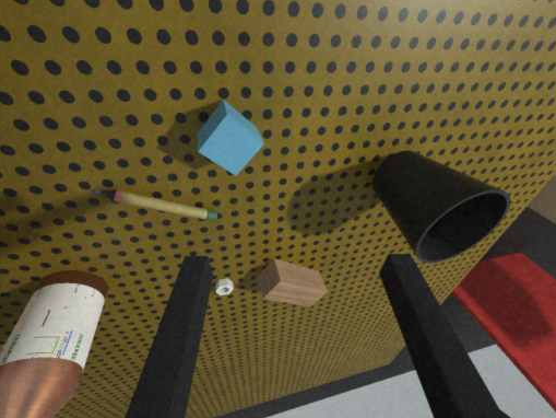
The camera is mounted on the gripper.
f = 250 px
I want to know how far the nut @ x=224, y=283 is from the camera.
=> 0.304 m
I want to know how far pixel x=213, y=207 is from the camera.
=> 0.237 m
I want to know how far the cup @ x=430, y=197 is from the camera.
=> 0.194 m
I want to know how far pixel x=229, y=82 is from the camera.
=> 0.173 m
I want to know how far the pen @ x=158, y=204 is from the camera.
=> 0.210 m
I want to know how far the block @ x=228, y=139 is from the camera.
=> 0.165 m
